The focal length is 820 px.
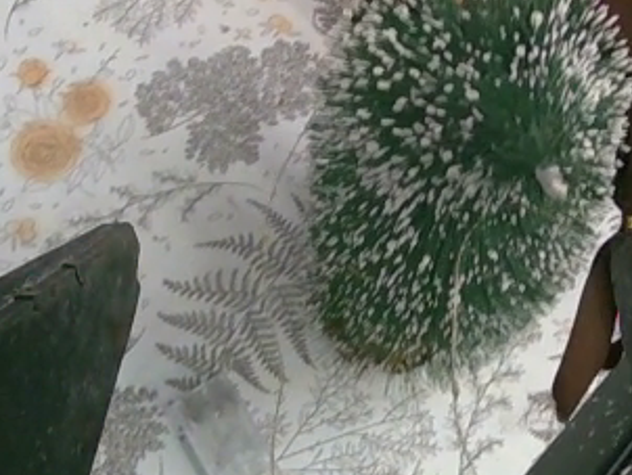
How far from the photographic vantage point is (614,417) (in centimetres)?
51.3

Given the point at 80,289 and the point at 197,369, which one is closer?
the point at 80,289

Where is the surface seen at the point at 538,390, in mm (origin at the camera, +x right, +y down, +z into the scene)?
(138, 94, 508)

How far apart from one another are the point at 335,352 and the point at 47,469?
0.381 metres

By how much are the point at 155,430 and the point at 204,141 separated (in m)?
0.177

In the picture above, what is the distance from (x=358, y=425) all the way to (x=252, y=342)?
7.8 cm

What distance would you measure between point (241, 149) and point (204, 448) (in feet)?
0.606

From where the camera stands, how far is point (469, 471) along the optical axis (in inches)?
19.04

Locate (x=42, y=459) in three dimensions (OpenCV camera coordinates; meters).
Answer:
(-0.036, 0.029, 0.116)

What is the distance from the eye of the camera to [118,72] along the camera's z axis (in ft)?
1.746

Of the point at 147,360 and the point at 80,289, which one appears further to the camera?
the point at 147,360

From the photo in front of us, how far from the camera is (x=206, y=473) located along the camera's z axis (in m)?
0.458

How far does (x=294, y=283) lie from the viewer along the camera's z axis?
19.83 inches

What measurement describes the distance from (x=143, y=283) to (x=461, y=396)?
0.200 metres

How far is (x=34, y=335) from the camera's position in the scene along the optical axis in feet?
0.365

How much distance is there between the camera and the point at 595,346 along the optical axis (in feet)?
0.875

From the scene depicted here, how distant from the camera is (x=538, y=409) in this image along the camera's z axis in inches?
19.82

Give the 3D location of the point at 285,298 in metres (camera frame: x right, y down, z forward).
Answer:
(-0.017, 0.035, 0.500)

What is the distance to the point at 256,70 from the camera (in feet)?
1.807

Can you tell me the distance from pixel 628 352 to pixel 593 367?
0.139 m
